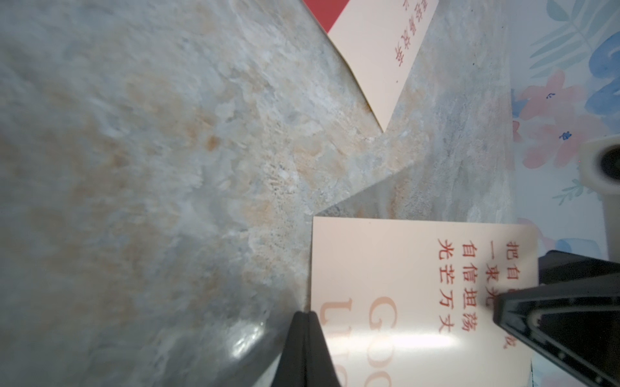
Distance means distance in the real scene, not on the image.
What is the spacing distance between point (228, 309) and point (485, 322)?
0.157 m

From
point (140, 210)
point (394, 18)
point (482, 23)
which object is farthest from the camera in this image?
point (482, 23)

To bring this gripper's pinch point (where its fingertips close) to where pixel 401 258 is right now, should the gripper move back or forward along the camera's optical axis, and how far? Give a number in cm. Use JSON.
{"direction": "forward", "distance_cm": 2.6}

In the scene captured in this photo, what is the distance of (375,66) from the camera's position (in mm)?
128

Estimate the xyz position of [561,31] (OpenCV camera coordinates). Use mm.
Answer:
(391, -237, 331)

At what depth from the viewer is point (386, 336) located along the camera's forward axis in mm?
116

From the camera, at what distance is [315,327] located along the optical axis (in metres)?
0.082

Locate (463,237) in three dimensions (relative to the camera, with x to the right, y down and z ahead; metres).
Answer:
(0.100, 0.024, 0.136)

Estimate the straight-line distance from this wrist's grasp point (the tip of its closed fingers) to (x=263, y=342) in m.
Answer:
0.019

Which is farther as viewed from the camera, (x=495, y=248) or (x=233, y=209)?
(x=495, y=248)

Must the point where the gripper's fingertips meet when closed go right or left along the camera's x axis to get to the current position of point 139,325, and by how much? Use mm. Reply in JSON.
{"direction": "left", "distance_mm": 48}

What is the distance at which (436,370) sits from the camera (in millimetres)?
126

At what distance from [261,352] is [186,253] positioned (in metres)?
0.049

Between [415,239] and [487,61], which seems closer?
[415,239]

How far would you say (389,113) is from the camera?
0.139m

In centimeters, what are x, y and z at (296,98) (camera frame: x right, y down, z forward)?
(-0.4, -4.1, 9.6)

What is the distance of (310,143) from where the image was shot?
0.101m

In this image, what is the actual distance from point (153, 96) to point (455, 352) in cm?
19.0

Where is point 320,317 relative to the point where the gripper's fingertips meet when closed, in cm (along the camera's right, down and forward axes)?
(0.7, 0.3, 0.8)

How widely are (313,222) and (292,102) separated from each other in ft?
0.170

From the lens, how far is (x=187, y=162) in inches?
2.77

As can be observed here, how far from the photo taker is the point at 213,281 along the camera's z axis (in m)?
0.075

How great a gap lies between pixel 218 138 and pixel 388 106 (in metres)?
0.110

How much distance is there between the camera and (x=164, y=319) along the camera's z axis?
0.219ft

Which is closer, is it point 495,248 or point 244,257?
point 244,257

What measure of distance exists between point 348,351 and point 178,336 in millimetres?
80

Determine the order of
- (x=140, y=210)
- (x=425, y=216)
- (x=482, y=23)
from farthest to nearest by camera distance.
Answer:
(x=482, y=23) > (x=425, y=216) > (x=140, y=210)
